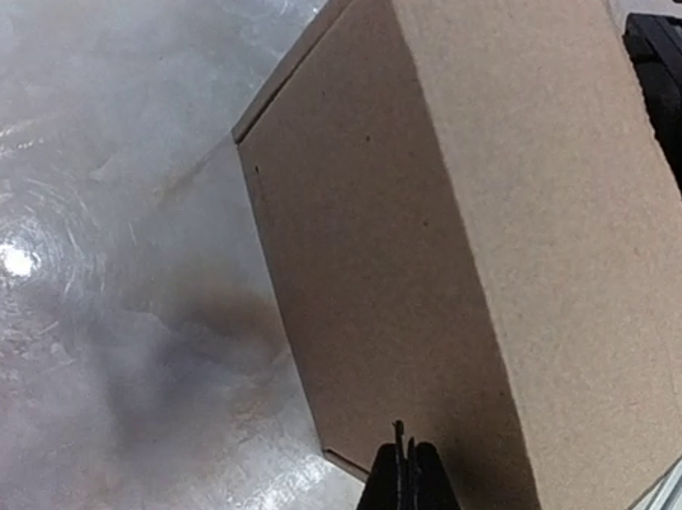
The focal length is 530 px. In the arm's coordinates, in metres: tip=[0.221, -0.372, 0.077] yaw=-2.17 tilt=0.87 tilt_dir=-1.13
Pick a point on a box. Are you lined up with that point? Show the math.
Box: pixel (479, 250)
Where the gripper would land if it went straight down: (286, 417)
Error right in the image: about -0.002 m
Error up in the image: about 0.038 m
Image right, in the arm's axes = (cos(yaw), sin(yaw)) = (cos(-2.17), sin(-2.17)) = (-0.564, -0.826)
Image up, in the arm's axes = (-sin(yaw), cos(yaw)) = (0.826, -0.564)
Move = error right * image right + error up * image up = -0.002 * (-0.564, -0.826) + 0.038 * (0.826, -0.564) = (0.033, -0.020) m
Target = tip + move = (0.221, -0.372) + (0.033, -0.020) = (0.254, -0.392) m
Distance to move = sqrt(0.033^2 + (-0.020)^2) = 0.039 m
Lined up (within 0.02 m)? 0.039 >= 0.02, so no
